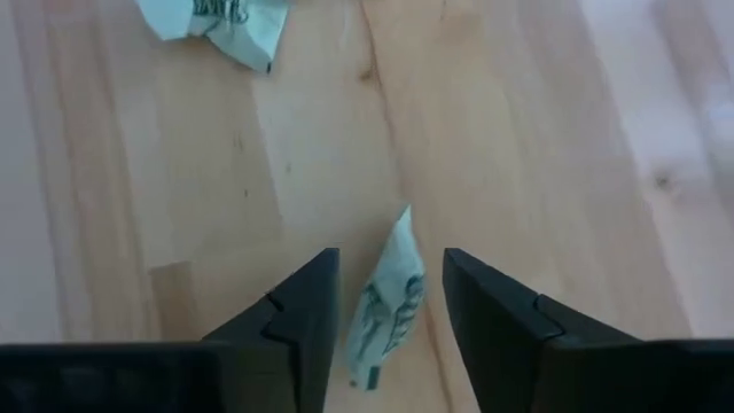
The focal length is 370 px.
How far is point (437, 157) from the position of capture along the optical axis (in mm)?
132

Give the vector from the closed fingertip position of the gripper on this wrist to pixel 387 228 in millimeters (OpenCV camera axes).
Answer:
(-3, -10, 18)

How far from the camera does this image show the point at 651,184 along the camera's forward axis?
0.140 m

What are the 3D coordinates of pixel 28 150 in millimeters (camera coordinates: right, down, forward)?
(-107, -17, 117)

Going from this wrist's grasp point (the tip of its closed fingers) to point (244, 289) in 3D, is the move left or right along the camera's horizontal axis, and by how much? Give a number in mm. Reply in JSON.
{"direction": "left", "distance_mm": 49}

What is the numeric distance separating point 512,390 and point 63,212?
0.135m

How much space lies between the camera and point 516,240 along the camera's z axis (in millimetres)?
131

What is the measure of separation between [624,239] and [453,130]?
0.244ft

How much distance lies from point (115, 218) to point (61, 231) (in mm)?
16

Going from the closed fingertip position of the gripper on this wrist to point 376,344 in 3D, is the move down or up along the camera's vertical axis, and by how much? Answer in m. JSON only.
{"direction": "down", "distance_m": 0.023}

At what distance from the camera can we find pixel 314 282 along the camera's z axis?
0.082m

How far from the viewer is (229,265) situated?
0.119m

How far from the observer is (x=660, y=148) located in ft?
0.468

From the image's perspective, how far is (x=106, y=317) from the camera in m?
0.113

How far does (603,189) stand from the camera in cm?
13.8

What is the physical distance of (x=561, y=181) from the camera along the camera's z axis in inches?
5.36

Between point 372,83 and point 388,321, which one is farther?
point 372,83

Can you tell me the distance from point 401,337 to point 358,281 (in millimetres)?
22

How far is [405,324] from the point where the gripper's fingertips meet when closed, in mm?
18

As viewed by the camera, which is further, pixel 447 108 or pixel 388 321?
pixel 447 108

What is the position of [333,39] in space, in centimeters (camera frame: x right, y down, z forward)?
(-1.2, -5.9, 13.4)

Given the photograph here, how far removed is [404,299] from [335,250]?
25 mm

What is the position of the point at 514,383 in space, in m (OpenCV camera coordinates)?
(0.028, 0.034, 0.071)

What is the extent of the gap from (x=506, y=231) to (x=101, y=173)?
13.6 centimetres
